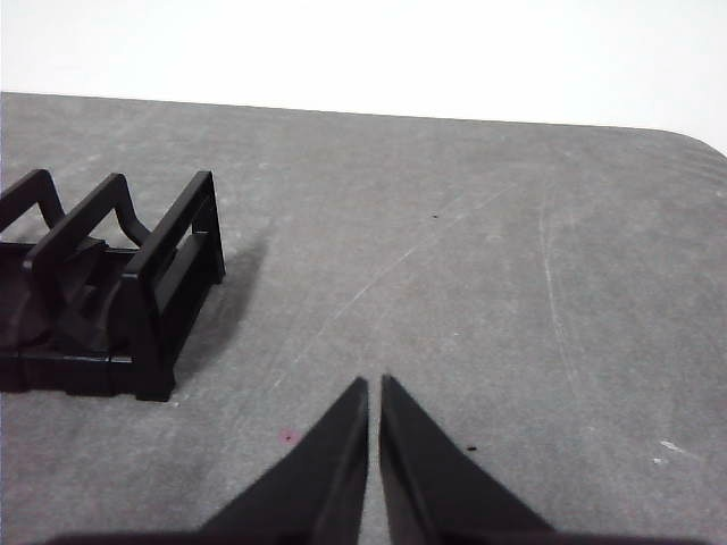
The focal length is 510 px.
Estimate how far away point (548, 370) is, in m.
0.301
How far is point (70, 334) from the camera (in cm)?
25.3
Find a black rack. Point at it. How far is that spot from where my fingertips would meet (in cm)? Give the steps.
Where the fingertips would meet: at (376, 393), depth: about 12.3 cm
Black rack: at (97, 317), depth: about 27.8 cm
Ahead = object depth - fingertip depth = 27.8 - 12.3 = 15.5 cm
Right of the fingertips: about -15.0 cm
Down from the fingertips: about -0.5 cm
Straight-line distance = sqrt(ahead^2 + right^2 + down^2) = sqrt(15.5^2 + (-15.0)^2 + (-0.5)^2) = 21.6 cm
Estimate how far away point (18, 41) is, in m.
0.654
